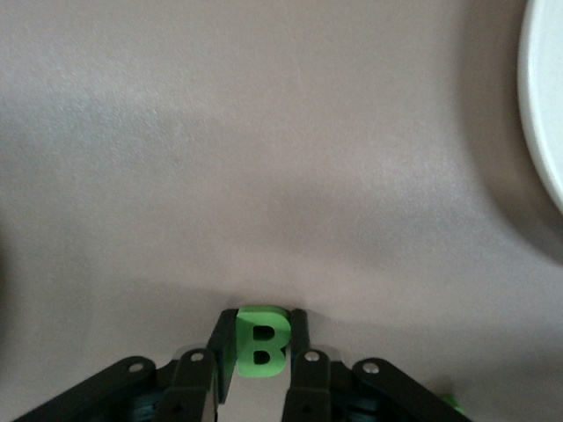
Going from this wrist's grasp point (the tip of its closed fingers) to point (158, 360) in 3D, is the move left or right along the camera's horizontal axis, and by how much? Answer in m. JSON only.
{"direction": "left", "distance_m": 0.049}

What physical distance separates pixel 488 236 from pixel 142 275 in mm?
159

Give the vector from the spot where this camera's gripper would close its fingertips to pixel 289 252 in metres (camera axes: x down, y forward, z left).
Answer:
(-0.045, -0.010, -0.013)

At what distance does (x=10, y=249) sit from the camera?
0.498 feet

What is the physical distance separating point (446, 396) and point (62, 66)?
0.23m

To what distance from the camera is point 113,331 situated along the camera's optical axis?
15.8cm

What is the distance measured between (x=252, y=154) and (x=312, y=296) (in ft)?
0.23

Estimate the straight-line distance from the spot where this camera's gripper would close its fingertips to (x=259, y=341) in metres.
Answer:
0.01

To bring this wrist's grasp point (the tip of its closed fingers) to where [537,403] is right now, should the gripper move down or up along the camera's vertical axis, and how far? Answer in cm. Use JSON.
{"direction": "down", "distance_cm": 3.0}

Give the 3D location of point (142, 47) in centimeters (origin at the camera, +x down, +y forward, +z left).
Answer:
(-7.0, 14.1, 5.9)

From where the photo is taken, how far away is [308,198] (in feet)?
0.49

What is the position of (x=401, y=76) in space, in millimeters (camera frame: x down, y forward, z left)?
(-59, 144, -50)

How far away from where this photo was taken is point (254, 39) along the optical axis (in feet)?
0.46

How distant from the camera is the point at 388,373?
10.7cm

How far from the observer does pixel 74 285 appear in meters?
0.15

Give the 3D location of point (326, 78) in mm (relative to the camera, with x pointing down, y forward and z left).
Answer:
(-58, 144, -18)

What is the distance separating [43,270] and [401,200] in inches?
6.47

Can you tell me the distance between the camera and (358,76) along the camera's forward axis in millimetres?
144

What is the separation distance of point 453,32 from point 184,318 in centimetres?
17.2

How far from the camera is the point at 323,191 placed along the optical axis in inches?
5.92

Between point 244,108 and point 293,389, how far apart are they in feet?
0.36

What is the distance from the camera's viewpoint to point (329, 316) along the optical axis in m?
0.16
